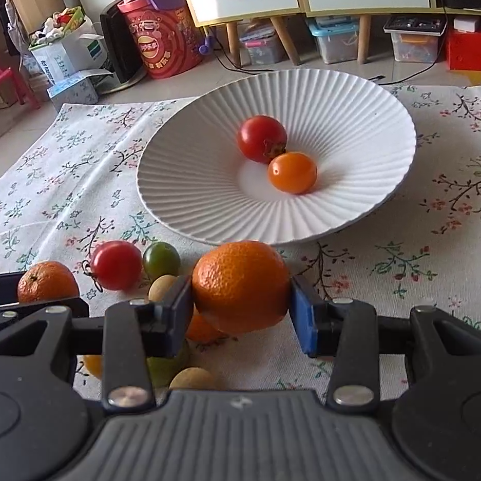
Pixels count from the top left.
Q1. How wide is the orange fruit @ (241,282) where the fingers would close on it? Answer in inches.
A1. around 1.3 inches

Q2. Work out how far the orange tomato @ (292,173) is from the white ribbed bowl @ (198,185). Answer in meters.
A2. around 0.075 meters

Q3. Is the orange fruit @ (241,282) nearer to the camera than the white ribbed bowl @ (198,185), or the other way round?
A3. the orange fruit

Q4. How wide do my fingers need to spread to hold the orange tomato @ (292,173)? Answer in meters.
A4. around 0.034 meters

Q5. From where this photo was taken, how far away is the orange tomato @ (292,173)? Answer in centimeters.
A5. around 26.3 centimeters

